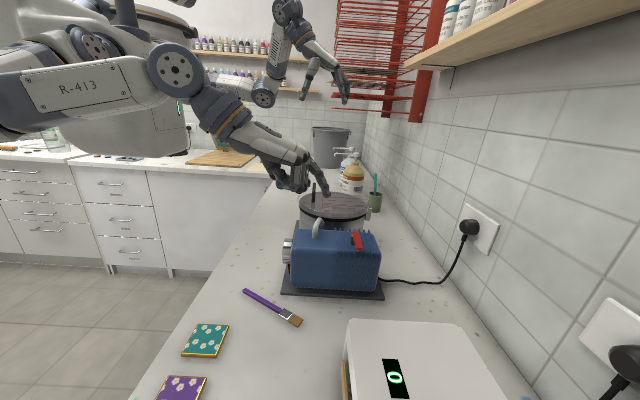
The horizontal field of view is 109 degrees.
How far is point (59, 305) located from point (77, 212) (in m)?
0.604

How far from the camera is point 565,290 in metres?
0.331

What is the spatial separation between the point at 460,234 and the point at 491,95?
0.326 meters

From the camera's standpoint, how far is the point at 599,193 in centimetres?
29.9

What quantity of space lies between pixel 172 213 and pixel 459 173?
1.659 meters

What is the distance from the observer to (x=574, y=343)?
1.036 ft

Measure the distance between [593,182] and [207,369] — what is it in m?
0.623

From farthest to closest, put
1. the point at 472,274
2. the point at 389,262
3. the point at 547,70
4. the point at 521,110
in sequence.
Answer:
the point at 389,262, the point at 472,274, the point at 521,110, the point at 547,70

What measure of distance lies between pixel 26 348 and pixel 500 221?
2212mm

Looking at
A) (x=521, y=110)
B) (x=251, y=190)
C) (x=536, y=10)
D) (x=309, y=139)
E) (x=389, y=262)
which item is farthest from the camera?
(x=309, y=139)

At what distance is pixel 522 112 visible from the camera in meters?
0.421

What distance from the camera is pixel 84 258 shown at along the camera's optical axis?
1.784 m

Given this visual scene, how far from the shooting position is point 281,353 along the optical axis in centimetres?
39.7

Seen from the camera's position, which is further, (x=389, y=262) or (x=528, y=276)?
(x=389, y=262)

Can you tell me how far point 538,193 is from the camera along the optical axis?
0.381 m

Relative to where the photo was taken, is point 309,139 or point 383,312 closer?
point 383,312

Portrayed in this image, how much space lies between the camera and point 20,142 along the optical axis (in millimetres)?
1704

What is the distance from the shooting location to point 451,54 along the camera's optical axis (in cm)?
52.8

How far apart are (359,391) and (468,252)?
423mm

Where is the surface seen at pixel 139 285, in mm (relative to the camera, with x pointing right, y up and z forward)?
(-1326, -628, 1681)

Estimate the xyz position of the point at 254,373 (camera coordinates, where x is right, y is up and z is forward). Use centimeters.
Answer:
(-10.5, -27.7, 36.5)

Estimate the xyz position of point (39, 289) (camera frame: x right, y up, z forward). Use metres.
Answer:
(-1.948, -0.622, 1.589)

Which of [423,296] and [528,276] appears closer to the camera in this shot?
[528,276]
